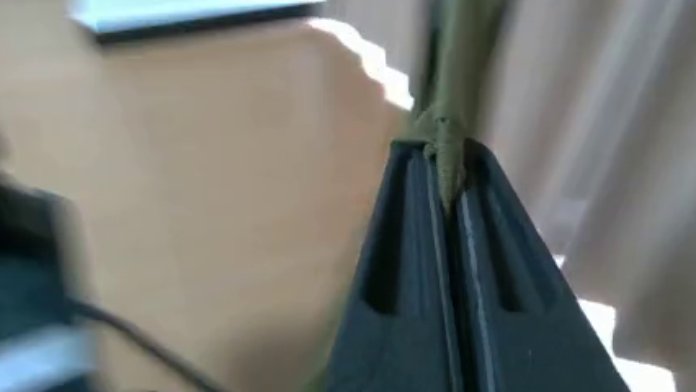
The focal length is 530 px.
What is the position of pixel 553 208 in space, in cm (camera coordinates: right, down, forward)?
(44.0, 2.8, 111.1)

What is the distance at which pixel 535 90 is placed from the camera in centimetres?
104.0

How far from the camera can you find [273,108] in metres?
1.61

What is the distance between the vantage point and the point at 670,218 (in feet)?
2.83

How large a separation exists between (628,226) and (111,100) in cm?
145.5

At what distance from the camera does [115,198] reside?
1366 millimetres

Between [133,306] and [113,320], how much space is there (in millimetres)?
54

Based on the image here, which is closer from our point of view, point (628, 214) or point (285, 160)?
point (628, 214)

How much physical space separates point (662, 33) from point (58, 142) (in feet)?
4.84

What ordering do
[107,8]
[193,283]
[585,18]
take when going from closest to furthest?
[585,18] < [193,283] < [107,8]

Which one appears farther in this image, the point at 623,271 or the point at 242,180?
the point at 242,180

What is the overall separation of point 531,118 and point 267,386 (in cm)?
74.1

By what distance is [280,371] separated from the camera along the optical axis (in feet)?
3.42

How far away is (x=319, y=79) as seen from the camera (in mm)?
1715

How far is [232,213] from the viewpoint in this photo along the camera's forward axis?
132.3cm

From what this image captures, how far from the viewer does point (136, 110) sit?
161.3cm

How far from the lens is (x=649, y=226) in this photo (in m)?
0.91

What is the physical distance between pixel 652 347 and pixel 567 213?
0.30 m

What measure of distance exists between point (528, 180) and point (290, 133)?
0.69 meters

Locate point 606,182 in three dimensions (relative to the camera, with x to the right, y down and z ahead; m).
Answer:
(0.487, -0.025, 0.962)

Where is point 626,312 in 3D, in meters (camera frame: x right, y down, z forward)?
(0.558, 0.236, 1.028)

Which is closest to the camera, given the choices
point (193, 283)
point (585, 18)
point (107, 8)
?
point (585, 18)

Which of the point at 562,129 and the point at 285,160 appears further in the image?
the point at 285,160
